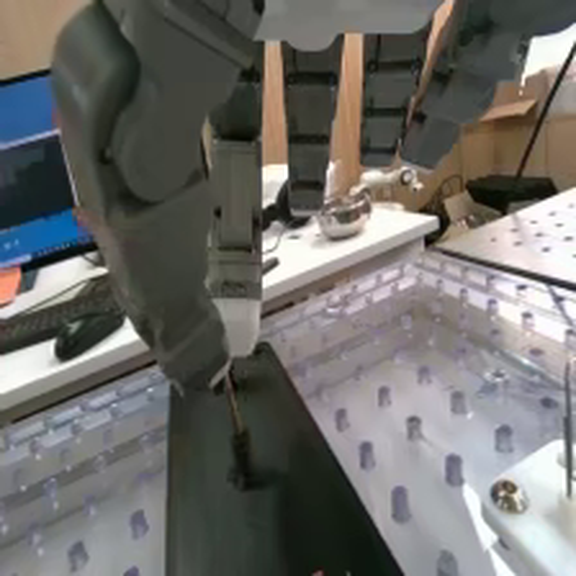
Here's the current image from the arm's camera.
Input: what is the distance from camera to the surface at 353,70 minus the distance to the surface at 150,528
Output: 2458 millimetres
Input: What's the distance from my viewpoint to the surface at 358,245?
Output: 663 millimetres
Input: Tell me the distance between the camera and the surface at 3,289.
Output: 799 millimetres
